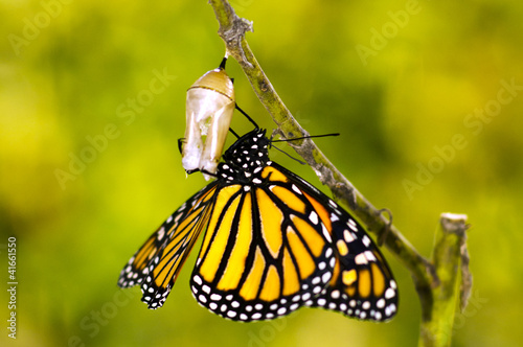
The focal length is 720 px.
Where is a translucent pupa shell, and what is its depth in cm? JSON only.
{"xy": [207, 120], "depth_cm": 15.8}
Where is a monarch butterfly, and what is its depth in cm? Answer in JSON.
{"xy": [265, 246], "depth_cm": 22.2}
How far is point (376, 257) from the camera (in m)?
0.199
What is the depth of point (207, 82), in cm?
15.5
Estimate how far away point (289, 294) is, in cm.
21.2
